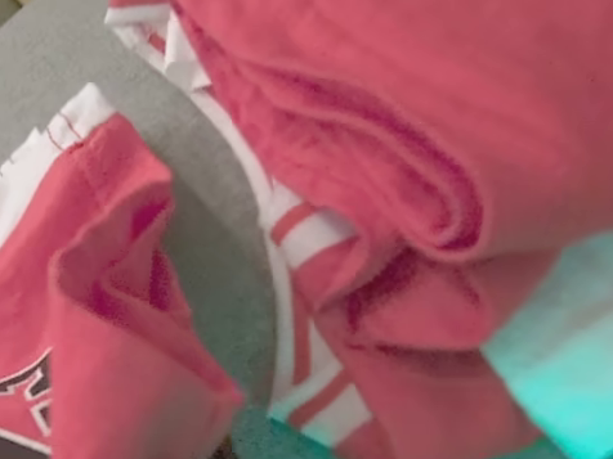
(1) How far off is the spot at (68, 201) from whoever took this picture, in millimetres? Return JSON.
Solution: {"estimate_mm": 144}
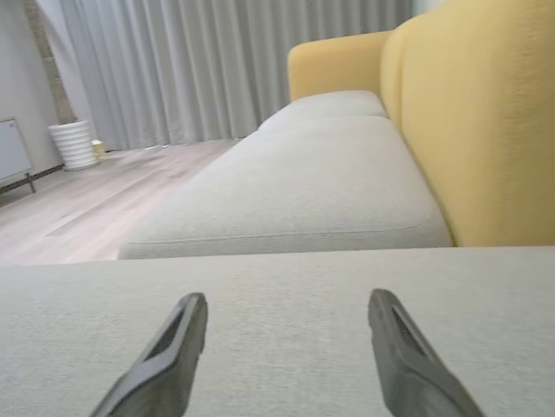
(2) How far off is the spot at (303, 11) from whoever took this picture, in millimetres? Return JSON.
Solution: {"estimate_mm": 3573}
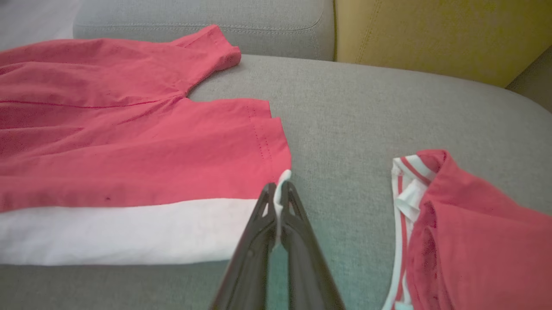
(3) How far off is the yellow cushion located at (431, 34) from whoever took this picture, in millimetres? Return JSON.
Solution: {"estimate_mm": 297}
